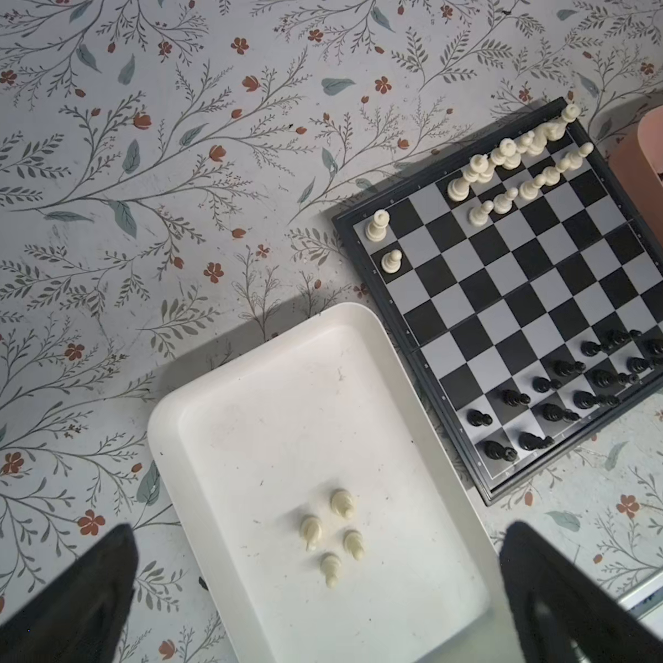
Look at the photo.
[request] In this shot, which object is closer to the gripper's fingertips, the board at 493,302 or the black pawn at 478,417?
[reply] the black pawn
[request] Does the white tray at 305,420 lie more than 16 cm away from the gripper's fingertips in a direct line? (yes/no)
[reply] yes
